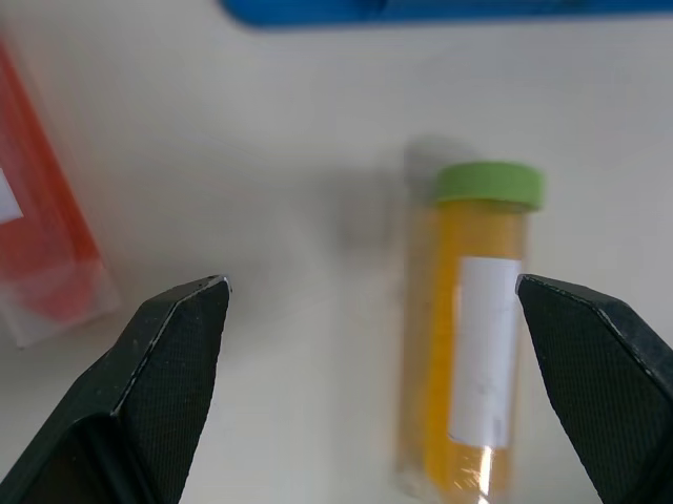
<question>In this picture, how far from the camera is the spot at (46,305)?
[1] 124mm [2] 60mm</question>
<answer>[1] 124mm</answer>
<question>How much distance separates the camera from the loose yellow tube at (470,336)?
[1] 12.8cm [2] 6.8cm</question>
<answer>[1] 12.8cm</answer>
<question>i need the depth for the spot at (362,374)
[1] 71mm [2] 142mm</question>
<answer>[2] 142mm</answer>
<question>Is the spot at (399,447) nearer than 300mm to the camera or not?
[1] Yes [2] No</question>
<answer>[1] Yes</answer>
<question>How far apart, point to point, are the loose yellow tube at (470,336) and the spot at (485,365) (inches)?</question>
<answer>0.4in</answer>
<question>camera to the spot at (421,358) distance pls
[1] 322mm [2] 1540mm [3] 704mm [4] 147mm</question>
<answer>[4] 147mm</answer>
